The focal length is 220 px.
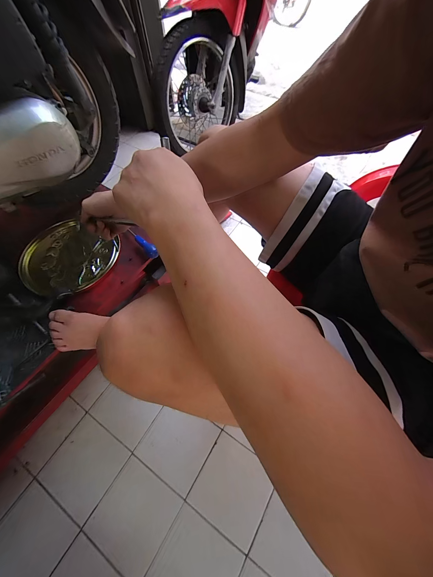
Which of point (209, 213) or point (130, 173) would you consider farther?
point (130, 173)

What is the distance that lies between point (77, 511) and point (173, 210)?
2.967ft

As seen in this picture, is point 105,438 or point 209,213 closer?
point 209,213

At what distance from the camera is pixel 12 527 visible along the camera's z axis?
615 millimetres

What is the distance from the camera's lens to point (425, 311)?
225 mm

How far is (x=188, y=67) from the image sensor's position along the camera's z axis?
1059 mm

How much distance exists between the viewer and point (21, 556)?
0.591 m

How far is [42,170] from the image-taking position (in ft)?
1.405

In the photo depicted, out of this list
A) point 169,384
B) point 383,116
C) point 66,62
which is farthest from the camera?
point 66,62

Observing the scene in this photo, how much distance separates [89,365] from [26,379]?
0.310 metres

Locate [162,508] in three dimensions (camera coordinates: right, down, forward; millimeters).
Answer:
(-150, 617, 622)

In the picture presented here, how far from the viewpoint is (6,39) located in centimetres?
33.2

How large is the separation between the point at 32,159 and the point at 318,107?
478 millimetres

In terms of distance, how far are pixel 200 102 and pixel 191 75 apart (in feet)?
0.362

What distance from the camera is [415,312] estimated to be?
0.236 meters

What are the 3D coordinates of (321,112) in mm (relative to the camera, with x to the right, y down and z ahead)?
(109, -183, 231)

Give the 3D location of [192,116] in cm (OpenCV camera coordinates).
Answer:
(-12.5, -88.7, 113.9)

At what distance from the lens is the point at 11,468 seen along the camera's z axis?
0.661 meters

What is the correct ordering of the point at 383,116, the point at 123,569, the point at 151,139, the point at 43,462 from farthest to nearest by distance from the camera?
the point at 151,139
the point at 43,462
the point at 123,569
the point at 383,116

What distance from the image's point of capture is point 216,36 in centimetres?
97.7

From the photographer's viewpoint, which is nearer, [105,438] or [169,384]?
[169,384]

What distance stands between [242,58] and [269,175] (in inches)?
48.28

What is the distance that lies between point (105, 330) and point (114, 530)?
791 millimetres
